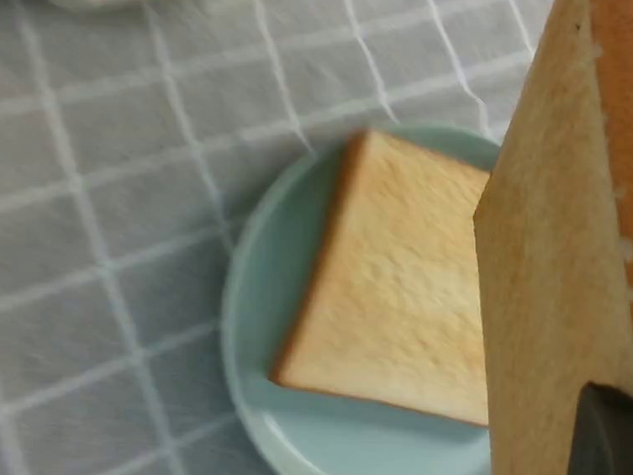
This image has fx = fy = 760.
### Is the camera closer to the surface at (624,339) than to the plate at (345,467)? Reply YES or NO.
YES

